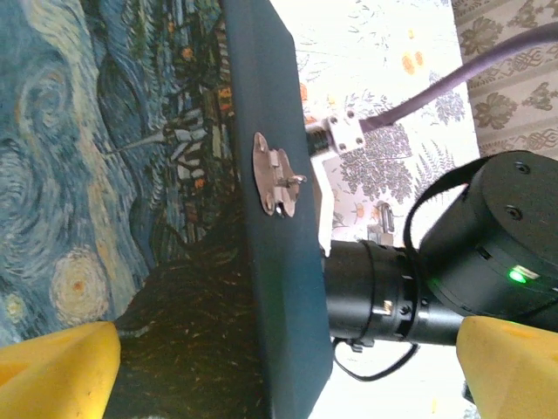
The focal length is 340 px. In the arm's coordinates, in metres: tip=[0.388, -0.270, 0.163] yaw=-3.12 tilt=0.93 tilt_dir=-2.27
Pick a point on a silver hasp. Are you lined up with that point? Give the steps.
Silver hasp: pixel (274, 175)
Going straight down, the gripper lands at: (125, 305)
Gap right in the picture ≈ 0.002 m
Gap up in the picture ≈ 0.048 m
Picture right, in the arm's axes = (cos(yaw), sin(yaw)) = (cos(-3.12), sin(-3.12)) = (-1.000, -0.022)
Picture up, in the arm's axes = (-sin(yaw), cos(yaw)) = (0.022, -1.000)
Move = gap right × picture right + gap up × picture up = 0.002 × (-1.000, -0.022) + 0.048 × (0.022, -1.000) = (-0.001, -0.048) m
Target = tip + move = (0.388, -0.270) + (-0.001, -0.048) = (0.387, -0.318) m
Length of the move = √((-0.001)² + (-0.048)²) = 0.048 m
Lined up (within 0.02 m)? 0.048 ≥ 0.02, so no
